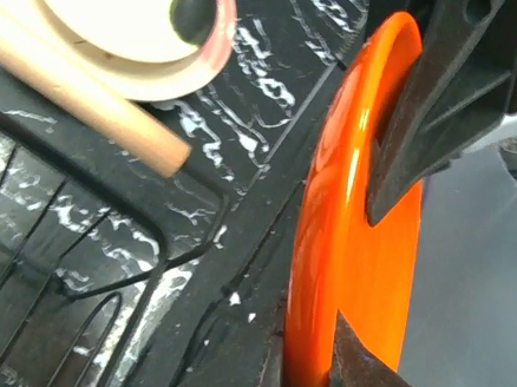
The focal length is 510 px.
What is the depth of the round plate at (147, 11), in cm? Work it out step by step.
Real size: about 13.0 cm
Edges: (53, 11), (214, 11)
Apparent size = 214 - 53 = 161 px
Distance from the camera = focal length * real size / apparent size = 510 * 13.0 / 161 = 41.2 cm
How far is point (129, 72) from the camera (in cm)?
40.4
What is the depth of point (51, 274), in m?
0.367
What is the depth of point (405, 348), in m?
0.573
